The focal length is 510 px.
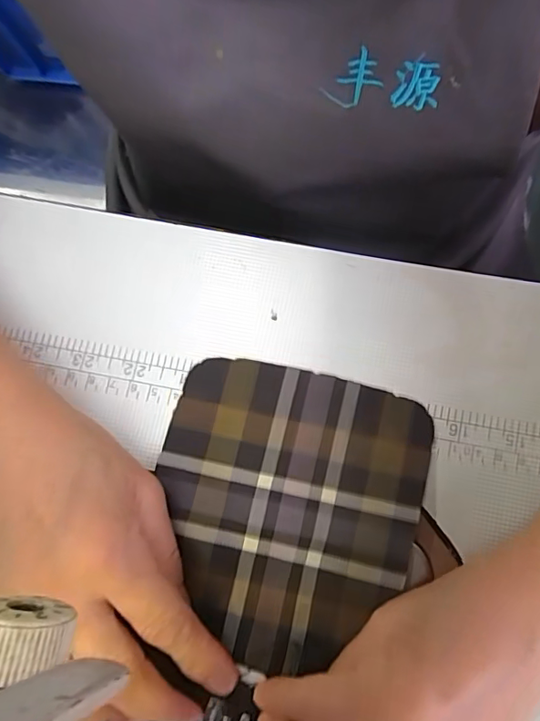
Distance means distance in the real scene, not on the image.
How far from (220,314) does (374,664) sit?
0.16 metres

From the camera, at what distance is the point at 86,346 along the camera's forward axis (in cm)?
26.0

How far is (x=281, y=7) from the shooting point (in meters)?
0.19

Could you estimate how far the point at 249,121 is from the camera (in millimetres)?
228

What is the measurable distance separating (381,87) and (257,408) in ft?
0.46

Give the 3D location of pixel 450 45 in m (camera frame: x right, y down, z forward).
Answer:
(0.062, -0.107, 0.177)

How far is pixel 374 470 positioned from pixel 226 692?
0.355 ft

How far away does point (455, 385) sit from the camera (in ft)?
0.74

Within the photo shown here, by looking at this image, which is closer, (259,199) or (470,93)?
(470,93)

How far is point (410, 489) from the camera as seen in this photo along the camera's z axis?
21.4cm

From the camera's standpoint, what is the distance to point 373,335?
0.775 ft

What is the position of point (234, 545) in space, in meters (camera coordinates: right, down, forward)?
(-0.015, 0.082, 0.222)

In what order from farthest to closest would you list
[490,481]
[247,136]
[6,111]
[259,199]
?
1. [6,111]
2. [259,199]
3. [247,136]
4. [490,481]

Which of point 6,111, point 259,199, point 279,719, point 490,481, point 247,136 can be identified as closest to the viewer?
point 279,719

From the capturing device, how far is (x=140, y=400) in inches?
9.74

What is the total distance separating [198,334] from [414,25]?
15.0cm

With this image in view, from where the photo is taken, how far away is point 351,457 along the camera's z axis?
0.22 metres

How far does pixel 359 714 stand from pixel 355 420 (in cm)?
11.4

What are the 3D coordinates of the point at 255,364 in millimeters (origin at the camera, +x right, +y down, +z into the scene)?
(-6, 3, 242)

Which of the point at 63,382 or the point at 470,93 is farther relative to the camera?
the point at 63,382

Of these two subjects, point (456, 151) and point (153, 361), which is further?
point (153, 361)

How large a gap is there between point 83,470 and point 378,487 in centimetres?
11.8

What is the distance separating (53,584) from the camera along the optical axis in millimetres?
181
